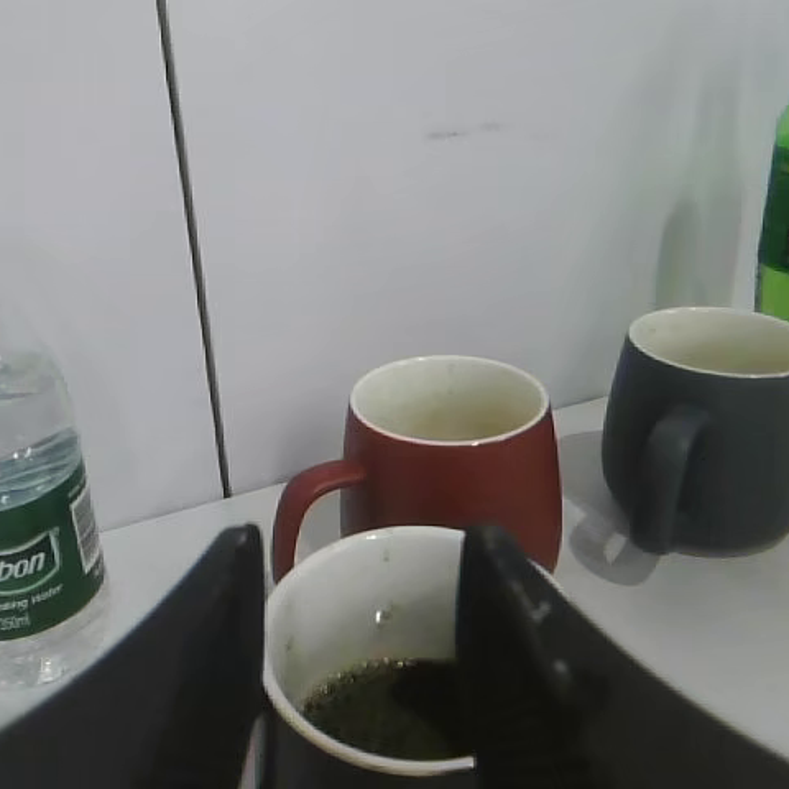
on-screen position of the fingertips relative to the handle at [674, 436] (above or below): below
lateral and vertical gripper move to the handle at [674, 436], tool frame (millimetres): 125 right; 62 down
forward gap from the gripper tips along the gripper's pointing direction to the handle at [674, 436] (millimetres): 185
